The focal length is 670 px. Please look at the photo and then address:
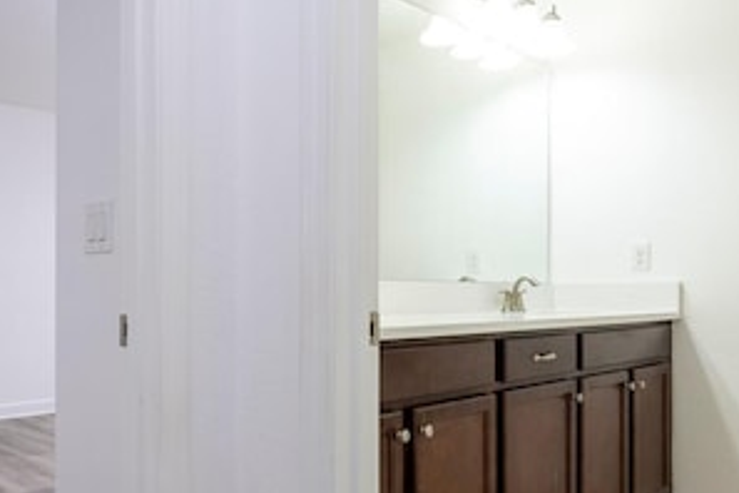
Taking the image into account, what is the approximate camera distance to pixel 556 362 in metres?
2.17

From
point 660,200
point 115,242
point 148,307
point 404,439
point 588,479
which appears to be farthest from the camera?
point 660,200

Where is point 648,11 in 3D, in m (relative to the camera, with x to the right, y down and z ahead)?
(1.09, -0.96, 3.16)

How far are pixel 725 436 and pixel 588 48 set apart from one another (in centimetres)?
169

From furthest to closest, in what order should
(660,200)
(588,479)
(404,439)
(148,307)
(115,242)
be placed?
(660,200)
(588,479)
(404,439)
(115,242)
(148,307)

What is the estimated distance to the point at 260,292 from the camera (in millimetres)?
1063

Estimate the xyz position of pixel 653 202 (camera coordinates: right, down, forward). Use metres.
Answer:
(1.10, -0.17, 3.09)

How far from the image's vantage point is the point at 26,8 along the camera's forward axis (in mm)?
3096

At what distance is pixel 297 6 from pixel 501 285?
81.7 inches

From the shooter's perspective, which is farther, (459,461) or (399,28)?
(399,28)

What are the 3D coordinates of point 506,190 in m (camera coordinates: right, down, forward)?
(0.55, -0.23, 3.13)

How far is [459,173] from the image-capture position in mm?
2858

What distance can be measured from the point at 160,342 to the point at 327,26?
1.76ft

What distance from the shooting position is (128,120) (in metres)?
1.03

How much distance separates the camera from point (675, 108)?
10.1 ft

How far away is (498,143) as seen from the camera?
123 inches

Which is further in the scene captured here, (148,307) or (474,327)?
(474,327)

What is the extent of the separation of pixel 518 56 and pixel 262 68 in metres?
2.27

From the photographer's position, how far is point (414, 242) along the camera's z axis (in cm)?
256

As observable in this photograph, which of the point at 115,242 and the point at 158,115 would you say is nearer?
the point at 158,115

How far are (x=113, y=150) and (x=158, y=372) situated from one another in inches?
21.5

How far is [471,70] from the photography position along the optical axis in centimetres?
296

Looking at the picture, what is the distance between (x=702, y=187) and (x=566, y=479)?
1.40 metres
